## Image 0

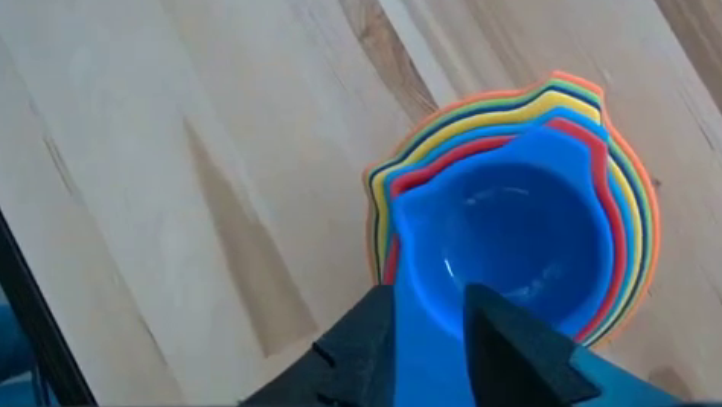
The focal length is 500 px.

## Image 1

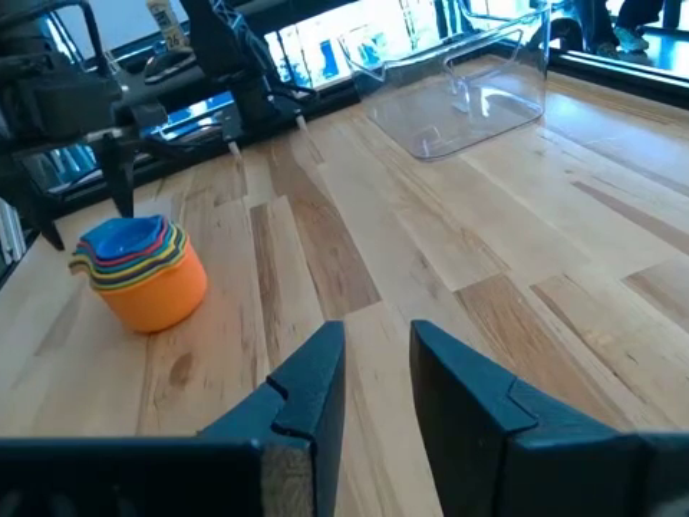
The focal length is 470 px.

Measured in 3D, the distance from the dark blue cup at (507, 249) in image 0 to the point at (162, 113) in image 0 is 18.1 centimetres.
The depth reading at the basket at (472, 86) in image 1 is 45.2 centimetres.
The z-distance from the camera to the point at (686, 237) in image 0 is 17.7 centimetres.
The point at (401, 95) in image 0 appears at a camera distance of 20.7 centimetres.
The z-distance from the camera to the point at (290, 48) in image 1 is 103.8 centimetres.
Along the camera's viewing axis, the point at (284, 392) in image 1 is 6.8 centimetres out.
